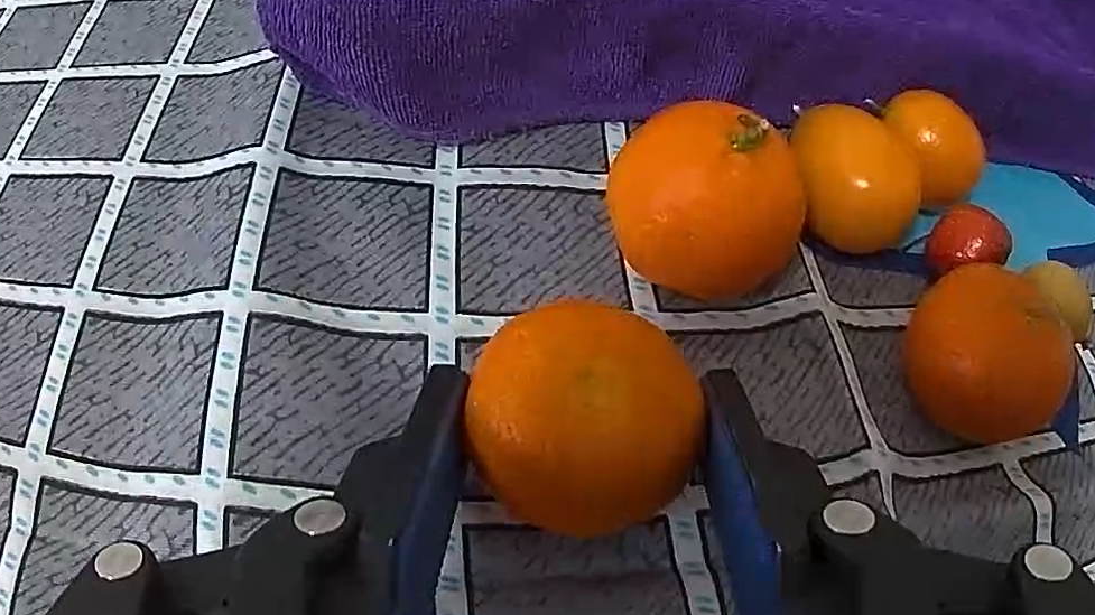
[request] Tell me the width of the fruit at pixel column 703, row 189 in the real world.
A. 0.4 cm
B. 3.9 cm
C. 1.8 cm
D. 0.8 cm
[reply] B. 3.9 cm
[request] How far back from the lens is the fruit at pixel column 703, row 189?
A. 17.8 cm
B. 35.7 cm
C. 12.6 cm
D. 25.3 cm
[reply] C. 12.6 cm
